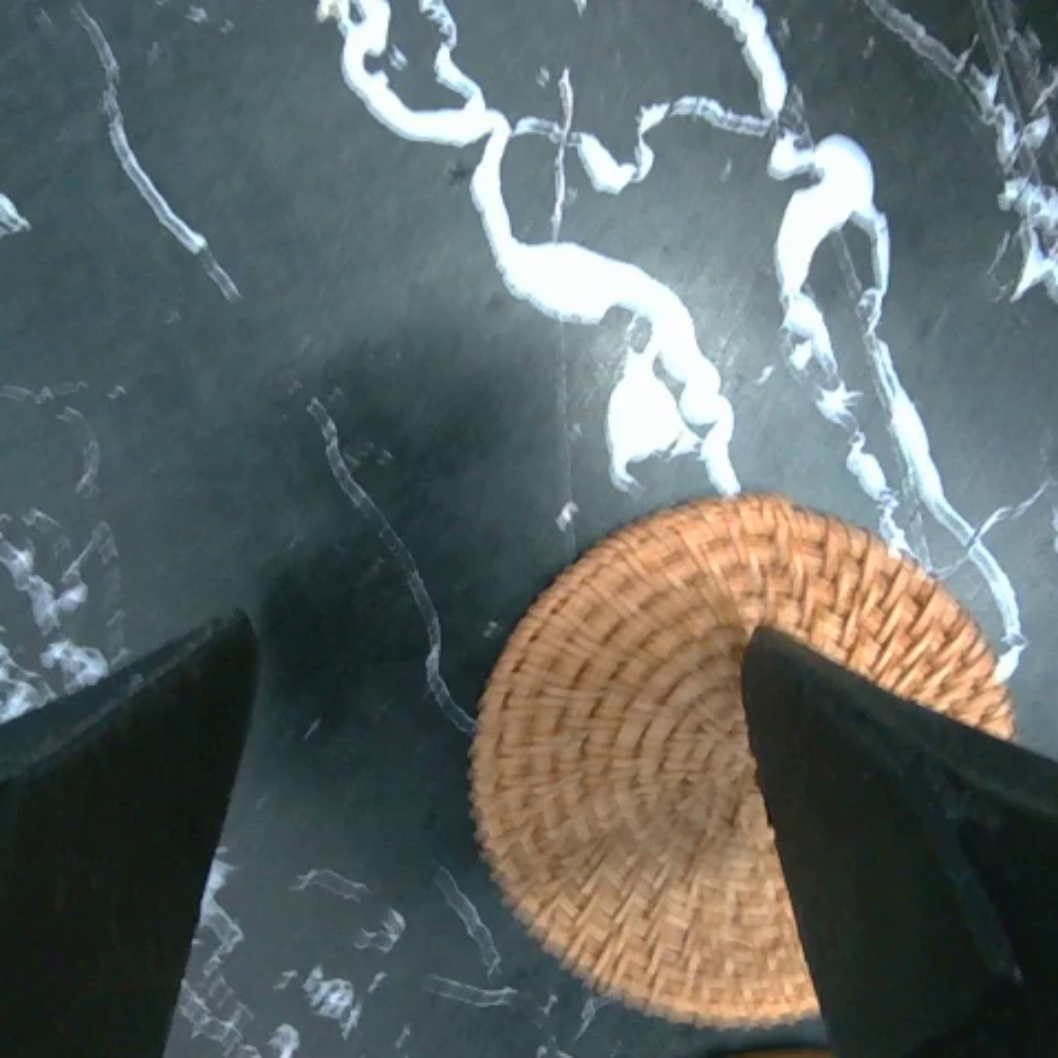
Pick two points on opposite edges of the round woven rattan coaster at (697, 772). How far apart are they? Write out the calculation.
Physical size ≈ 9.7 cm
Edges: (564, 965), (869, 532)
Size in pixels = √((869 - 564)² + (965 - 532)²) = 530 px
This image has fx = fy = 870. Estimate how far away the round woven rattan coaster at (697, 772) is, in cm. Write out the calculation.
Distance from the camera = focal length × physical size / size in pixels = 870 × 9.7 / 530 = 15.9 cm
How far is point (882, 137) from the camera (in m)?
0.148
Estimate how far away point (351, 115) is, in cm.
14.8
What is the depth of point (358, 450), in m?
0.155
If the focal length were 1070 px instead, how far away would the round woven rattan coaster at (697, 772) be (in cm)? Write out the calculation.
Distance from the camera = focal length × physical size / size in pixels = 1070 × 9.7 / 530 = 19.6 cm
